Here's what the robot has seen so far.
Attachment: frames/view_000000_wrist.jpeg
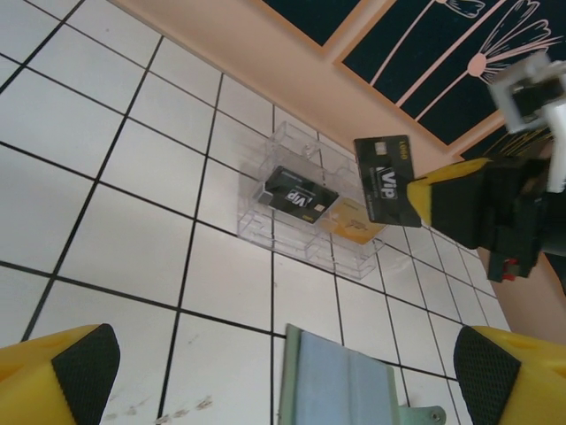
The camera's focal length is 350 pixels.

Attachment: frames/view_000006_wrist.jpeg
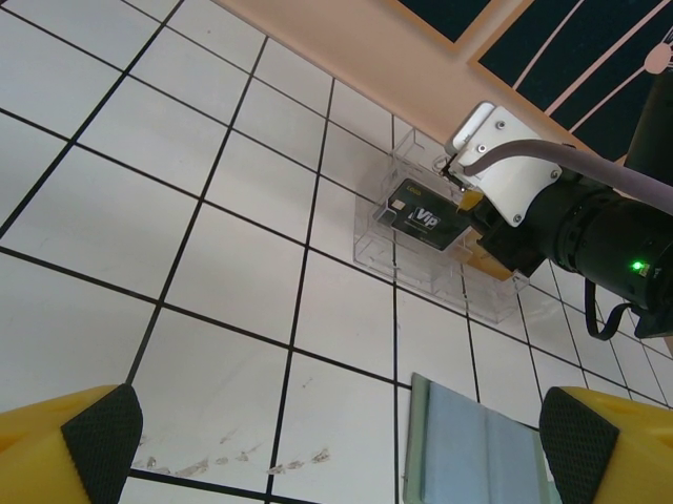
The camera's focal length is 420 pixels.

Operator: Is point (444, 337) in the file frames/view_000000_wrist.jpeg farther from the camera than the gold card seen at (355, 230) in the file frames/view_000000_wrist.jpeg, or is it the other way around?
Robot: Point (444, 337) in the file frames/view_000000_wrist.jpeg
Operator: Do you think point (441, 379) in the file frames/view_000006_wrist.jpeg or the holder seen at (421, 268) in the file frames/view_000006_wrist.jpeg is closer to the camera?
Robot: Point (441, 379) in the file frames/view_000006_wrist.jpeg
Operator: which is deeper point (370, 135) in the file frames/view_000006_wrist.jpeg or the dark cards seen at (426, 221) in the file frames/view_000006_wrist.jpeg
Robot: Point (370, 135) in the file frames/view_000006_wrist.jpeg
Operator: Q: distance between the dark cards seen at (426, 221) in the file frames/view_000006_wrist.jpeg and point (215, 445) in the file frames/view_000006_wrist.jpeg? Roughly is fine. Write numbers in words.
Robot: Twenty-seven centimetres
